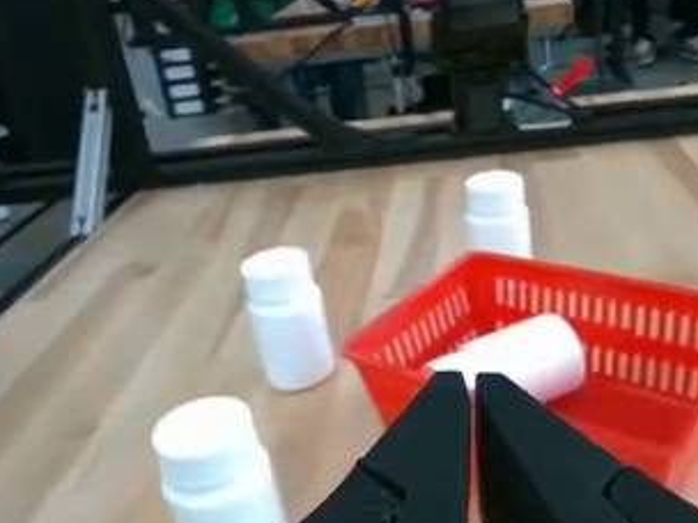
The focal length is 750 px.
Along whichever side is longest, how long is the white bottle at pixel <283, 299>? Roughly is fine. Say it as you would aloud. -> eight centimetres
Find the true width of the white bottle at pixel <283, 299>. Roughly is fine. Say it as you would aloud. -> four centimetres
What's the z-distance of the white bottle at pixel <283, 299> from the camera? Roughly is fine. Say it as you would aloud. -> thirty-eight centimetres
